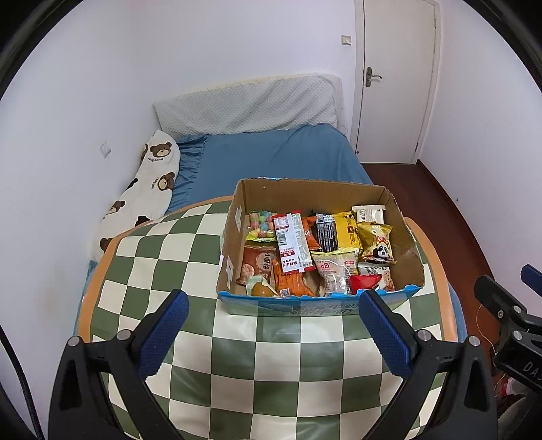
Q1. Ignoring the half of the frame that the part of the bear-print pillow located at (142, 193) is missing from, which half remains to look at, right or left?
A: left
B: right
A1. A: left

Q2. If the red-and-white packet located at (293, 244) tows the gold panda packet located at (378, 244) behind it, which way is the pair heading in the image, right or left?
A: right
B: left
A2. B: left

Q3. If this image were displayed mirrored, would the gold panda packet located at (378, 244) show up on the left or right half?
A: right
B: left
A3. B: left

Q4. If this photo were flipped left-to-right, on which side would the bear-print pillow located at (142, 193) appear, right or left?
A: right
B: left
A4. A: right

